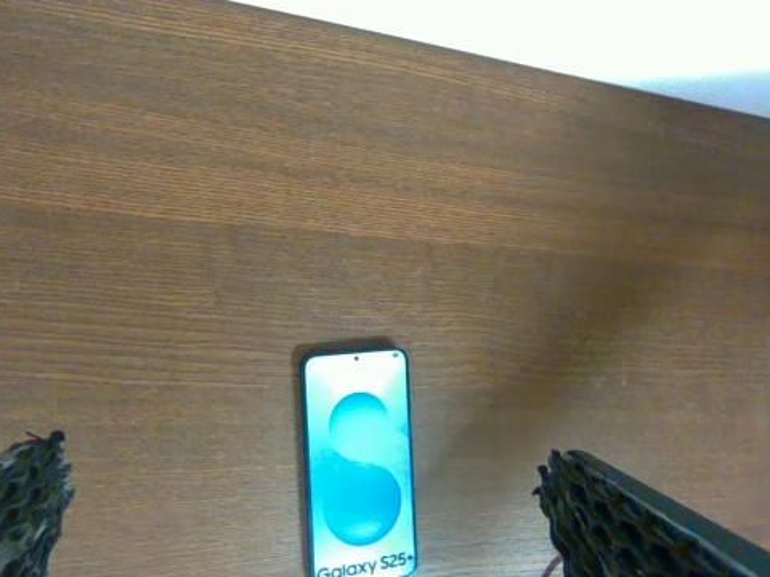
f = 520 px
[INFO] the phone at pixel (x=355, y=382) offset left or right (cm; use signs: + is right): 2.7
[INFO] distance from camera to the phone at pixel (x=355, y=382) (cm): 34.9
